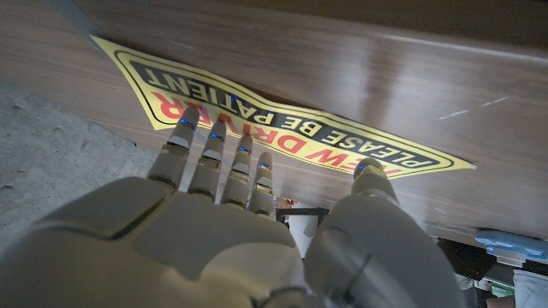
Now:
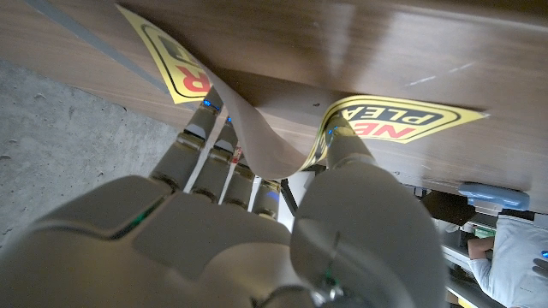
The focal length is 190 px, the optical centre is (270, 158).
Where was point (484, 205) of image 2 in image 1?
[505, 255]
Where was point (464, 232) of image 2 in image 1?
[480, 289]
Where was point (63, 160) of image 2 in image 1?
[65, 193]
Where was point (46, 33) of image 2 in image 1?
[90, 69]
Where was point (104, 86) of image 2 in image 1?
[124, 121]
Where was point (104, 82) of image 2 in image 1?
[125, 117]
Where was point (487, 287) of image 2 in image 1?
out of view
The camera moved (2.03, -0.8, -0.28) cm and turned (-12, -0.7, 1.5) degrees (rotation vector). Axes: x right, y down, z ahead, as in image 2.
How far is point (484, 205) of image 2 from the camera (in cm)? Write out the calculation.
In image 1: (505, 255)
Lens distortion: small, but non-square pixels can throw off triangulation
Depth by eye ≈ 35.1 cm
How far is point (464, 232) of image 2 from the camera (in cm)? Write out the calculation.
In image 1: (480, 289)
Lens distortion: small, but non-square pixels can throw off triangulation
Depth by eye ≈ 202.6 cm
